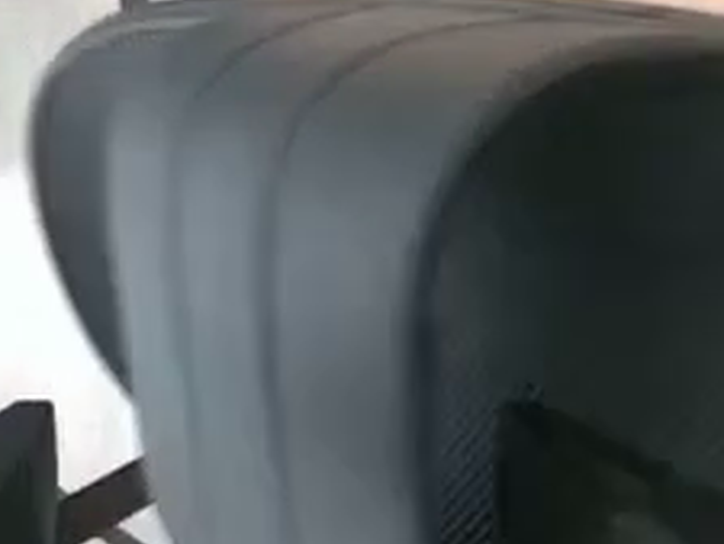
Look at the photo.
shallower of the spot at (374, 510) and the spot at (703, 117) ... the spot at (374, 510)
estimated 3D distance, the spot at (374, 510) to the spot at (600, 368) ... 54 mm
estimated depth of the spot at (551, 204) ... 130 mm
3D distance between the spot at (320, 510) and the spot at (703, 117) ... 64 mm
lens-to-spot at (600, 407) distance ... 137 mm
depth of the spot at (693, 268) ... 130 mm
